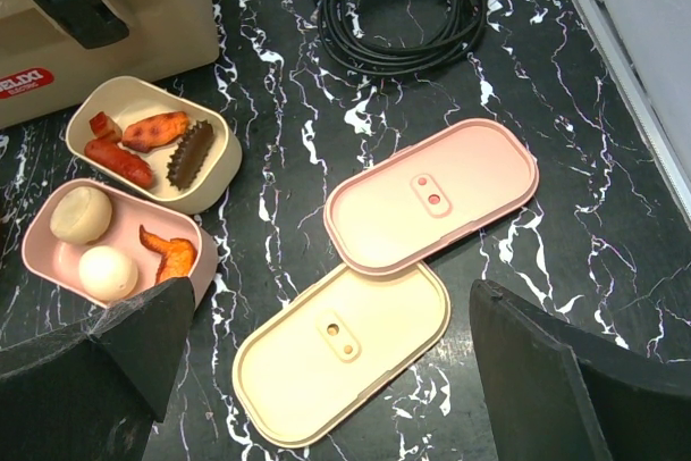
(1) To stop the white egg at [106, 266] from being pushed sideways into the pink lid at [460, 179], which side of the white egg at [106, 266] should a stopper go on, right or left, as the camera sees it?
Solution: right
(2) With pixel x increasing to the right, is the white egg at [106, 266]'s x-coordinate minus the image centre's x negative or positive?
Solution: negative
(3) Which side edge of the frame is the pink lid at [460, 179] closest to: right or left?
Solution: right
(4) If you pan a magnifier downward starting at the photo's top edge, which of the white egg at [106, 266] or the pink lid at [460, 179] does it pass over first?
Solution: the pink lid
